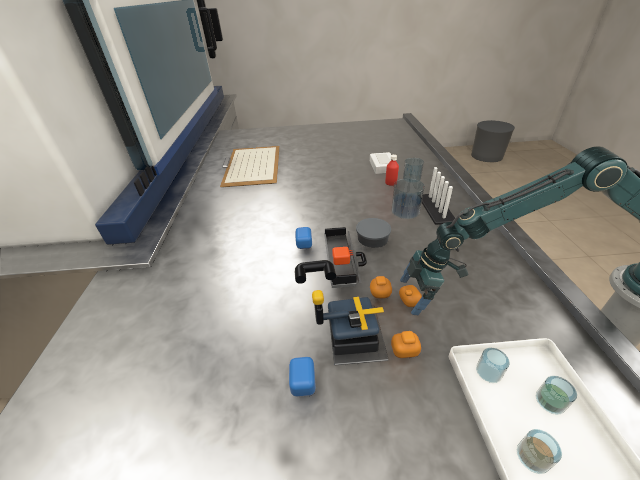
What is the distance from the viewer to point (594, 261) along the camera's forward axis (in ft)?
7.356

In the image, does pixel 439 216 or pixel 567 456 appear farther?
pixel 439 216

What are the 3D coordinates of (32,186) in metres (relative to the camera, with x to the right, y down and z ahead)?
(-0.946, -0.176, 1.060)

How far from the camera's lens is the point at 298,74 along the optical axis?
10.787 ft

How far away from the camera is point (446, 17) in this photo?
307.5 centimetres

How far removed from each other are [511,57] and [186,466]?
4211 mm

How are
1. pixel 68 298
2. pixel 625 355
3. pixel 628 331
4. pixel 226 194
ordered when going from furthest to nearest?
pixel 226 194 > pixel 68 298 > pixel 628 331 > pixel 625 355

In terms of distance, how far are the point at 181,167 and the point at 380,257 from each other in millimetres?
1206

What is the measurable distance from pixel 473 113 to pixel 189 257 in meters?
3.655

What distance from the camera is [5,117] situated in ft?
3.038

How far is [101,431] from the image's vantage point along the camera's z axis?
0.717 m

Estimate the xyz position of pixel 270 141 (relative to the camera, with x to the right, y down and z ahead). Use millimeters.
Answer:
(-313, -624, 2038)

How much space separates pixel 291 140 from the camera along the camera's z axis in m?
2.036

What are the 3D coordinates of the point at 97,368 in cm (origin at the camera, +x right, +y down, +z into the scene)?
(-58.0, 33.5, 84.0)

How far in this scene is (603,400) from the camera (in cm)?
72.2

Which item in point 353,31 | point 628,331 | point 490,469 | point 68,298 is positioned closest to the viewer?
point 490,469

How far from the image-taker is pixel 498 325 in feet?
2.918

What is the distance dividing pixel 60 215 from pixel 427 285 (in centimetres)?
124.4

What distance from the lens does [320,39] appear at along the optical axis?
3.113 metres

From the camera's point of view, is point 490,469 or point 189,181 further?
point 189,181

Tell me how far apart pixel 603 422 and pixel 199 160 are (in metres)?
1.868

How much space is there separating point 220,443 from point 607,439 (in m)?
0.800

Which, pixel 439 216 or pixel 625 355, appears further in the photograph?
pixel 439 216
